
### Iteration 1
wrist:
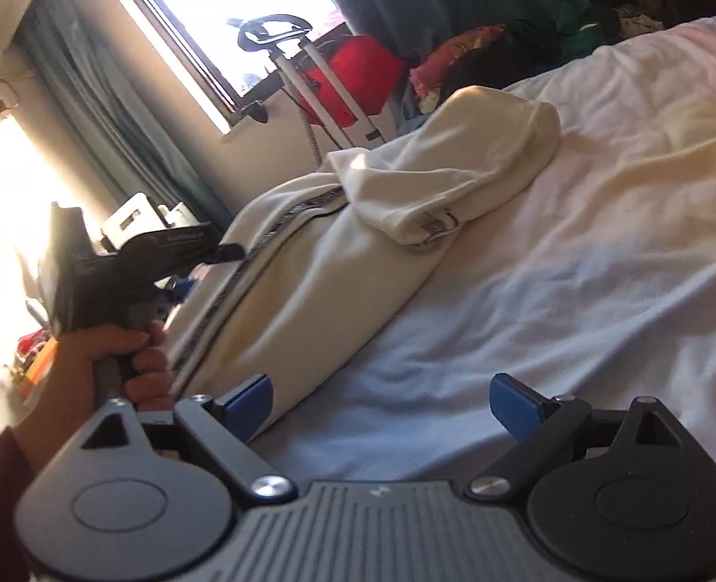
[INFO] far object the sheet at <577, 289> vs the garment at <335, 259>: garment
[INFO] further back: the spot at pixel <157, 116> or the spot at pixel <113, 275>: spot at pixel <157, 116>
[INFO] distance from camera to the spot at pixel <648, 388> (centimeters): 13.9

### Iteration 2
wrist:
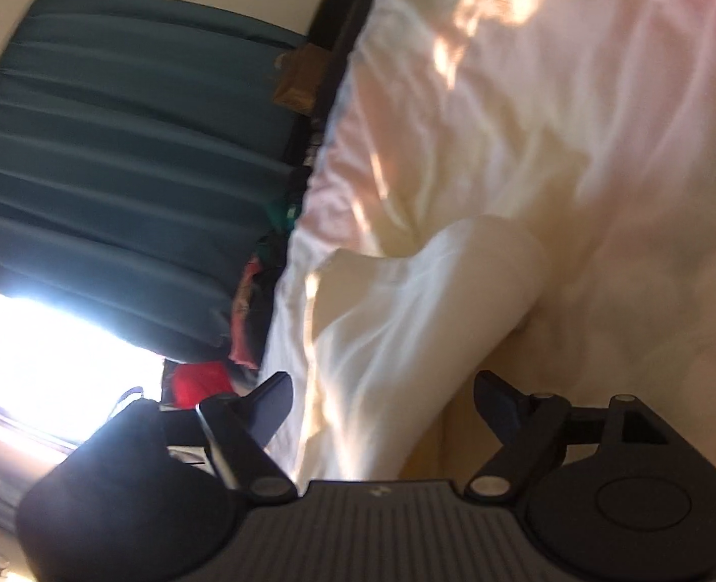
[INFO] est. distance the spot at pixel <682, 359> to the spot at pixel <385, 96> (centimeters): 38.9

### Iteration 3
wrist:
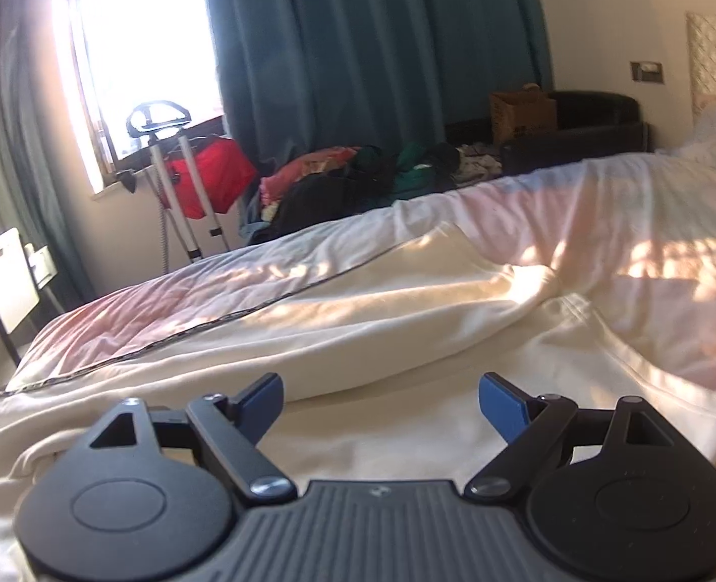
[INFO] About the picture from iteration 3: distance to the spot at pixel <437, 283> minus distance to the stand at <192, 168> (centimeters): -74.2
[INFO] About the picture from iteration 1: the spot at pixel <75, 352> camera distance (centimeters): 19.8
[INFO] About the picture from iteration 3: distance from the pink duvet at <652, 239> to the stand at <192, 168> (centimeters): 133.8
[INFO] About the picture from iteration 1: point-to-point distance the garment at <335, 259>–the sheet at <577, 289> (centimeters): 18.3
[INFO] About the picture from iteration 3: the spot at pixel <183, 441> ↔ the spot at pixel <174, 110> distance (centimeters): 142.2
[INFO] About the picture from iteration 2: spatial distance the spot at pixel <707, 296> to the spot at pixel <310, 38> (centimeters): 165.1
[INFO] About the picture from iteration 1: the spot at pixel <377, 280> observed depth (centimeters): 29.1
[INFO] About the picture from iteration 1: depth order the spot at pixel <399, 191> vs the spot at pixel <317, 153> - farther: spot at pixel <317, 153>
